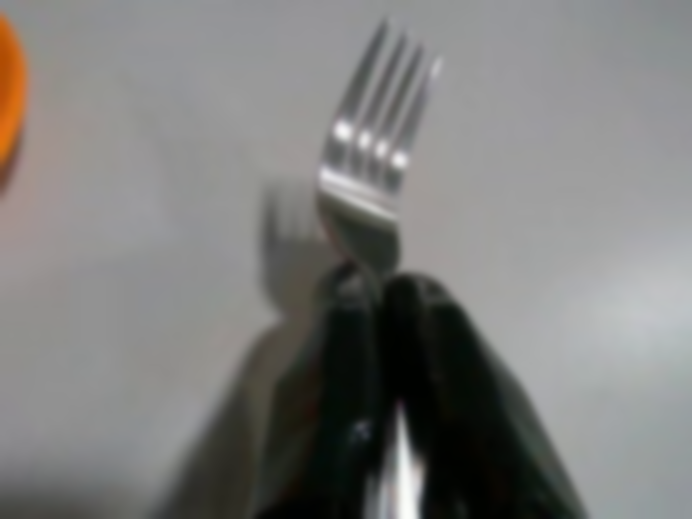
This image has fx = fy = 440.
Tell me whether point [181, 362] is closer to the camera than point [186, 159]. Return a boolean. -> true
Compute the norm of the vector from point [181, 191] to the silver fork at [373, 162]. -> 5.3 centimetres
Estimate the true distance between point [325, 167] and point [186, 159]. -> 4.5 centimetres
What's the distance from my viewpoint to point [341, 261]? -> 12.0 centimetres
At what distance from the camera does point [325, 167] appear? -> 10.9 centimetres
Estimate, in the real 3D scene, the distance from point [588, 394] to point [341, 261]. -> 7.7 centimetres
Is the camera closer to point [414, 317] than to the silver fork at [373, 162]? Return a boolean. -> true
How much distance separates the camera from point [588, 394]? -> 12.1 centimetres
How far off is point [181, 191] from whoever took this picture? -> 12.1 centimetres
